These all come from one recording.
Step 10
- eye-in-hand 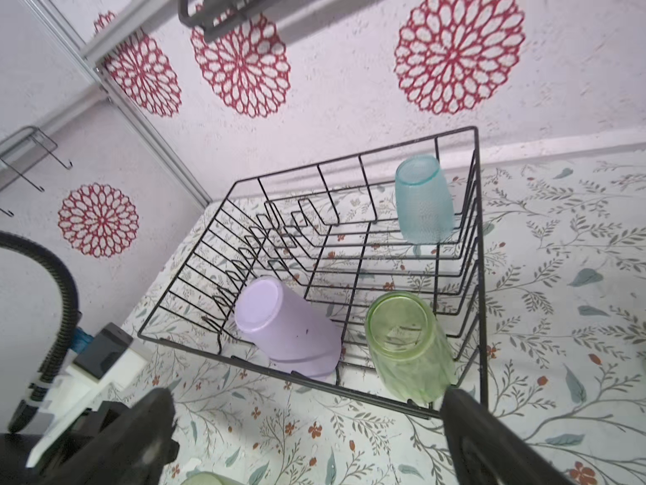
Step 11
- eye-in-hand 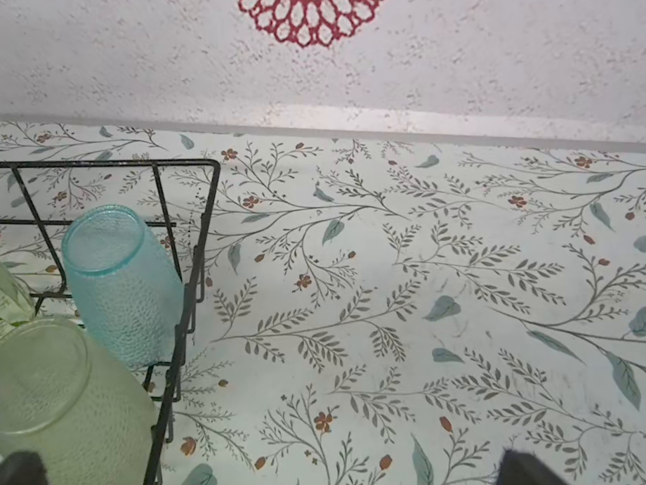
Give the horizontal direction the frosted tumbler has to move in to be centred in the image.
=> Right
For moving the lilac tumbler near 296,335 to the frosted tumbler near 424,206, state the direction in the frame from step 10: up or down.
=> Up
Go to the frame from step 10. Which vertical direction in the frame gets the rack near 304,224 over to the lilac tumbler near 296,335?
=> Down
